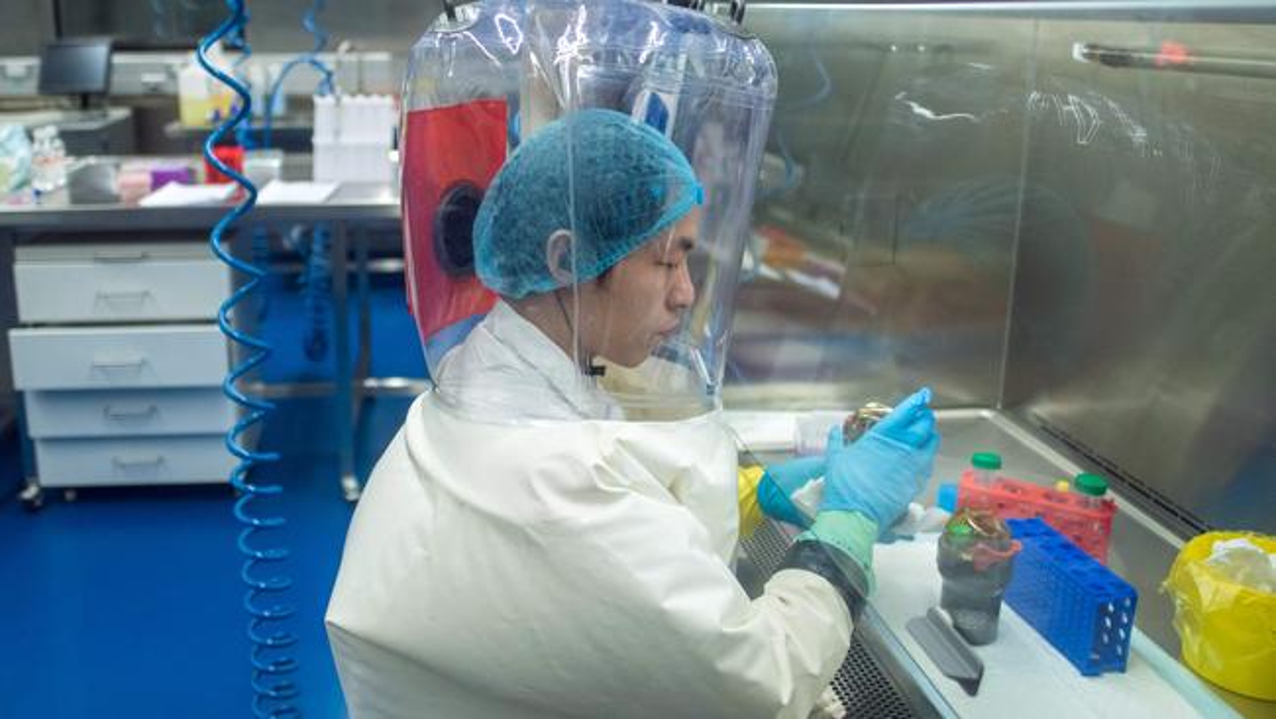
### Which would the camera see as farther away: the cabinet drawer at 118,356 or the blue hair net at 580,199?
The cabinet drawer.

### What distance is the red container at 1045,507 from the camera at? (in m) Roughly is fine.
Its depth is about 2.05 m.

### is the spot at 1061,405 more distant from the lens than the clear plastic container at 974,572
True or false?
true

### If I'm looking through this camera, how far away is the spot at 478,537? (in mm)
I'd estimate 1619 mm.

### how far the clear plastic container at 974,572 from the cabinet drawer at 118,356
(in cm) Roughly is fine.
Roughly 236 cm.

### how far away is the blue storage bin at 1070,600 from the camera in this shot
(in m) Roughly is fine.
Roughly 1.81 m.

